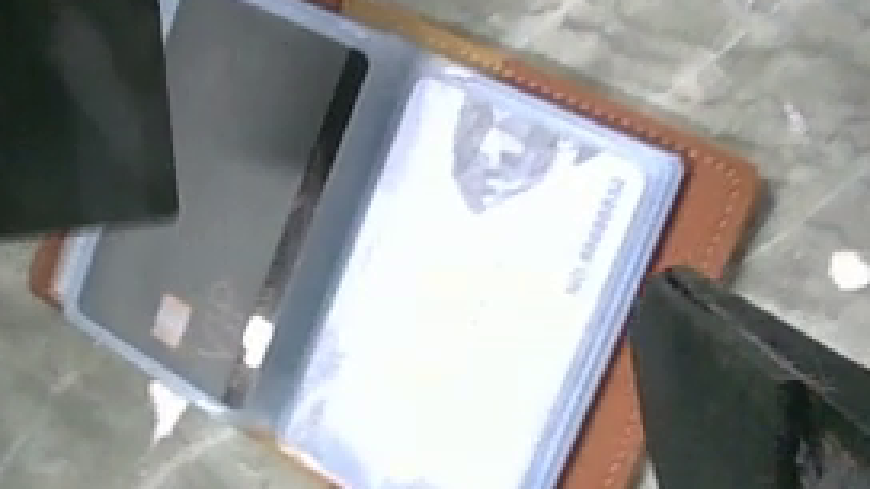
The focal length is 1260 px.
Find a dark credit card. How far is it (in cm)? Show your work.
Pixel: (267, 87)
Opposite edges: (155, 357), (280, 18)
Size in pixels = sqrt((280 - 155)^2 + (357 - 18)^2) = 361 px
Physical size: about 8.4 cm
Depth = focal length * physical size / size in pixels = 1260 * 8.4 / 361 = 29.3 cm
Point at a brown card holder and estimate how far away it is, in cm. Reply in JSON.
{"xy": [721, 190], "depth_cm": 23.8}
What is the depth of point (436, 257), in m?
0.263
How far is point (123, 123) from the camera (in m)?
0.231
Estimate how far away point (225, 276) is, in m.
0.284
